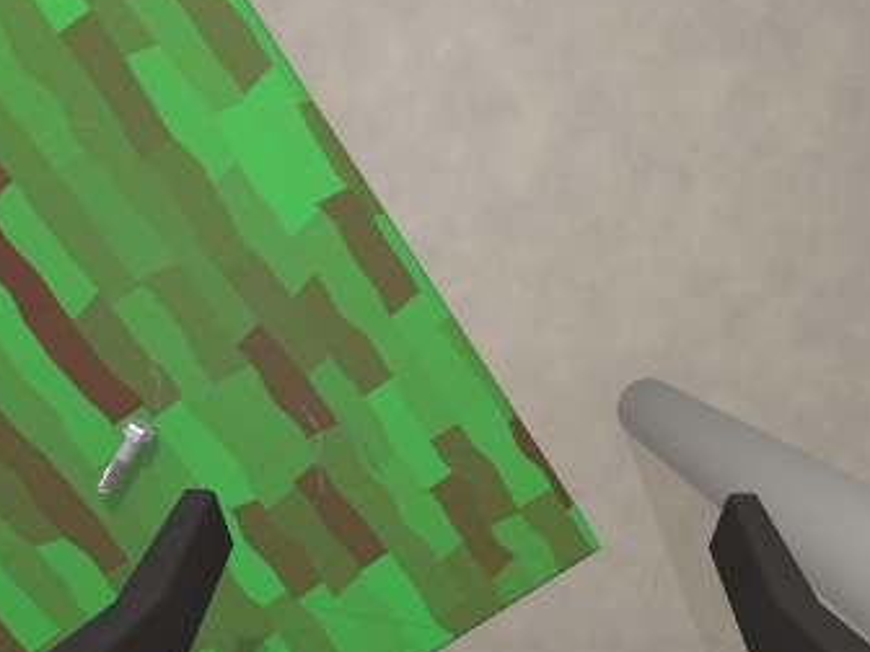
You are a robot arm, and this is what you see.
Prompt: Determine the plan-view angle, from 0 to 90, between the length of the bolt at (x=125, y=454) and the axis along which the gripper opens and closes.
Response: roughly 58 degrees

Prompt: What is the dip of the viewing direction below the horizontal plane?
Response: roughly 85 degrees

